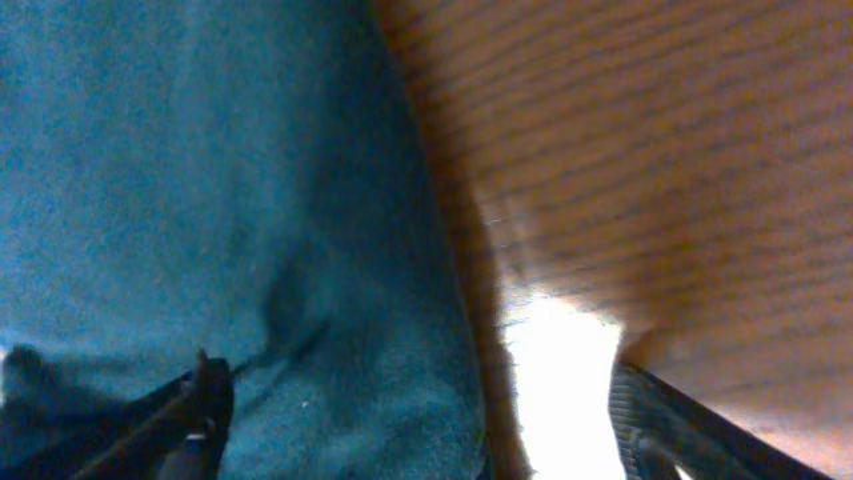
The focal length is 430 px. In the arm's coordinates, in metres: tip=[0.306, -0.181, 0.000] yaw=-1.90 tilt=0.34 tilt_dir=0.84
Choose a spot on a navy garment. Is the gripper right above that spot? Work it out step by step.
Navy garment: at (220, 227)
Spot straight below the gripper: (426, 386)
Offset right in the image: about -0.049 m
Offset up in the image: about 0.034 m
Image right, in the arm's axes = (cos(yaw), sin(yaw)) = (cos(-1.90), sin(-1.90)) = (-0.323, -0.946)
Image up, in the arm's axes = (-sin(yaw), cos(yaw)) = (0.946, -0.323)
Move = offset right * image right + offset up * image up = -0.049 * (-0.323, -0.946) + 0.034 * (0.946, -0.323) = (0.048, 0.035) m
New position = tip + move = (0.306, -0.181) + (0.048, 0.035) = (0.354, -0.146) m
Distance to move = sqrt(0.048^2 + 0.035^2) = 0.059 m
Lined up (within 0.02 m)? 0.059 >= 0.02, so no
